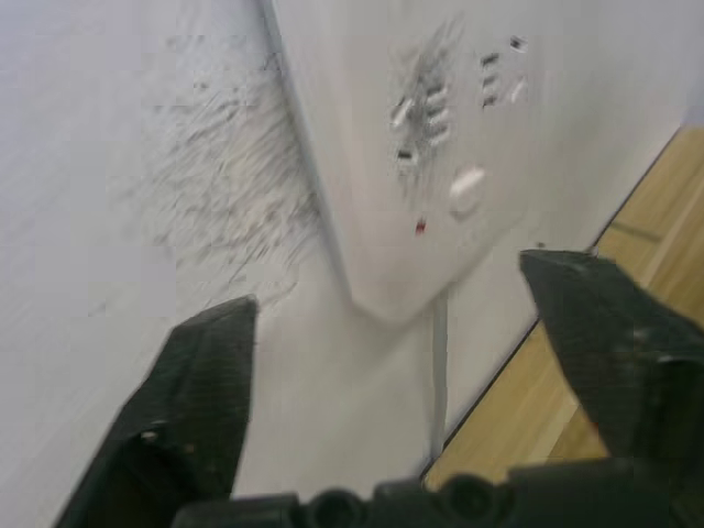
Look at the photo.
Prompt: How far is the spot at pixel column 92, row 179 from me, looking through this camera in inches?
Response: 3.9 inches.

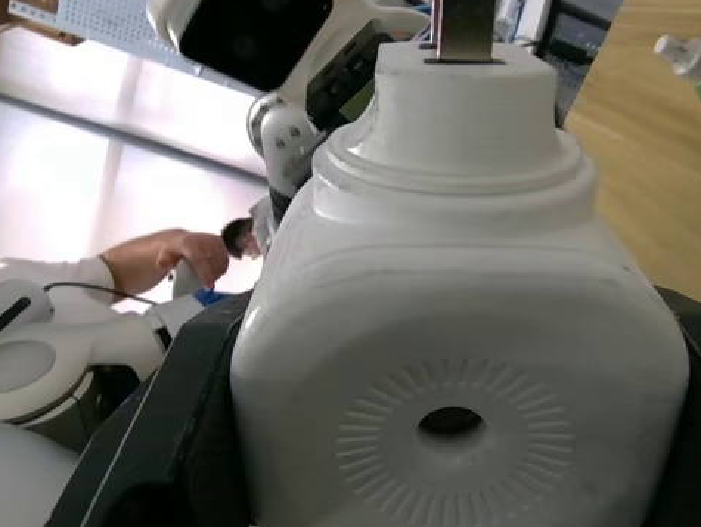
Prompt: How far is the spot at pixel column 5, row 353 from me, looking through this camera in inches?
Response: 13.1 inches.

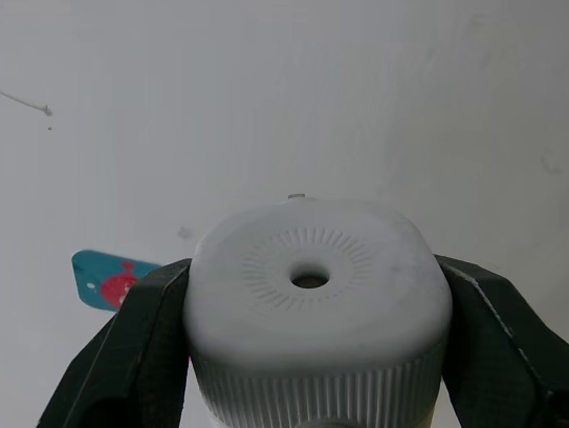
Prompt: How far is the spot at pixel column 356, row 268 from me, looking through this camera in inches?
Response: 3.3 inches.

